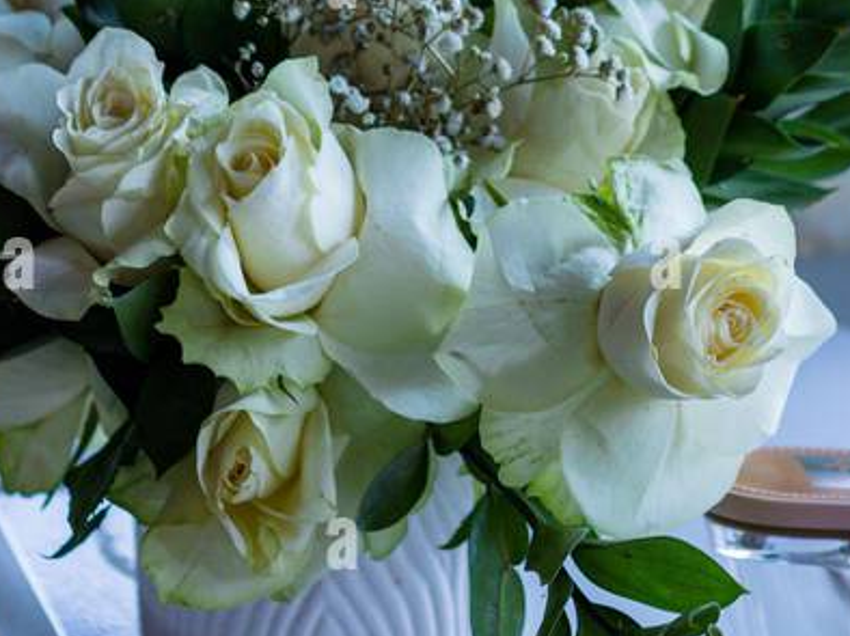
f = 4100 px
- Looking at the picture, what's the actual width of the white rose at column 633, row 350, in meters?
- 0.092 m
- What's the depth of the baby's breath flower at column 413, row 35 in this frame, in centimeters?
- 103.1 cm
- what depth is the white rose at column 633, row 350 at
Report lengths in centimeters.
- 97.7 cm
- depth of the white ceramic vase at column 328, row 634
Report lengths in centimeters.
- 111.9 cm
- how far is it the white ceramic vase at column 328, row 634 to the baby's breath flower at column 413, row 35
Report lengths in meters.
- 0.192 m
